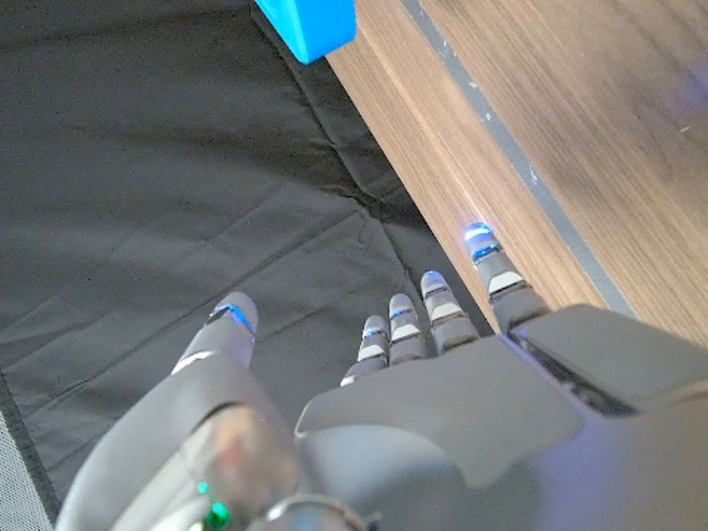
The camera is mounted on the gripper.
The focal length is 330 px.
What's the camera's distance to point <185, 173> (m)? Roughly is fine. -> That's 0.58 m.
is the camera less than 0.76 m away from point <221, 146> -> yes
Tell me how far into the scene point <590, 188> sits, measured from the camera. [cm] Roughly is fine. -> That's 20 cm.
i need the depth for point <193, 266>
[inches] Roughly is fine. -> It's 22 in away.
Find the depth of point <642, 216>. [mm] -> Somewhere near 174 mm.
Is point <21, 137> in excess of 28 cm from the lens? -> yes
